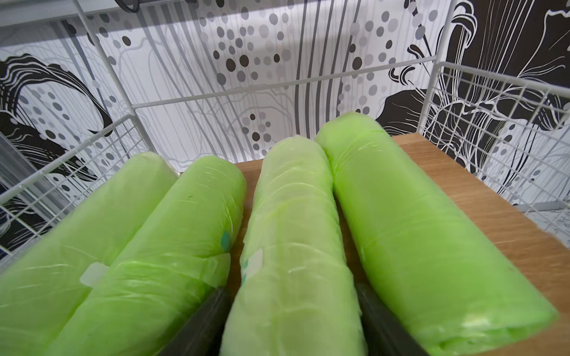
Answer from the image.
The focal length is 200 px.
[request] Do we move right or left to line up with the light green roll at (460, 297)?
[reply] Right.
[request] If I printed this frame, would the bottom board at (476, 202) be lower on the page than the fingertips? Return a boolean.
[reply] False.
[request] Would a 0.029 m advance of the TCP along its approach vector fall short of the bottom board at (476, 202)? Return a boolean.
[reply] True
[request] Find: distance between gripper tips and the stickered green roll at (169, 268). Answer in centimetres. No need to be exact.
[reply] Roughly 5 cm.
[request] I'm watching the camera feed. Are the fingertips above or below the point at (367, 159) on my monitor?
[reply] Below.
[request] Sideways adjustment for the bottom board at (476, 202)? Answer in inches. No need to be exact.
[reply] Right by 5 in.
